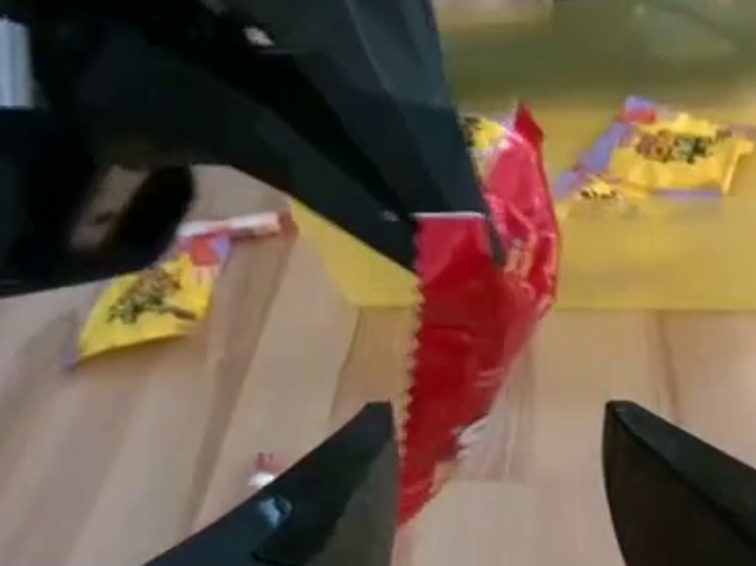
> The yellow candy packet at (151,304) left of the gripper? Write 1 for yes and 0 for no.
1
> depth from camera for the red packet at (486,300)
Measure in millimeters. Answer in a sentence.
From the lens, the red packet at (486,300) is about 114 millimeters away.
> how much sideways and how much vertical for the gripper to target the red packet at (486,300)
Measure in millimeters. Answer in a sentence.
Pointing the fingers straight at the red packet at (486,300) calls for a shift of 5 millimeters left and 19 millimeters up.
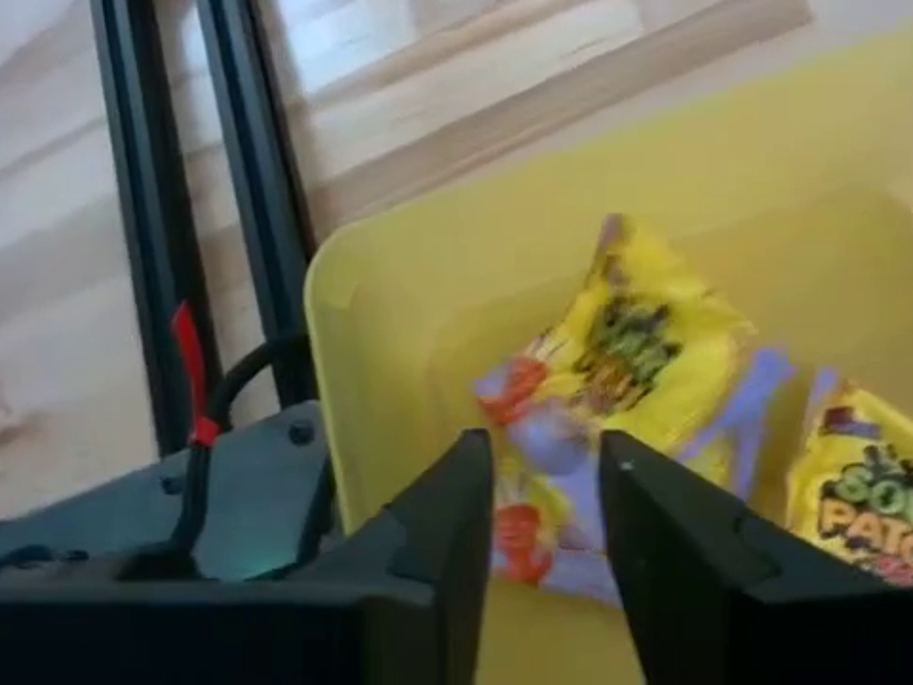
> The yellow packet at (906,503) left of the gripper? Write 1 for yes and 0 for no.
0
> depth from camera for the yellow packet at (906,503)
Measure in millimeters. Answer in a sentence.
From the lens, the yellow packet at (906,503) is about 160 millimeters away.
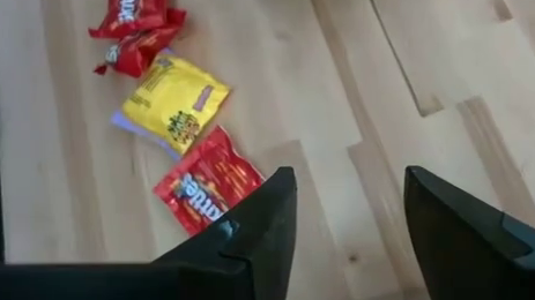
> The red candy packet at (214,178) left of the gripper? Write 1 for yes and 0 for no.
1
> depth from camera for the red candy packet at (214,178)
Measure in millimeters. Answer in a sentence.
From the lens, the red candy packet at (214,178) is about 280 millimeters away.
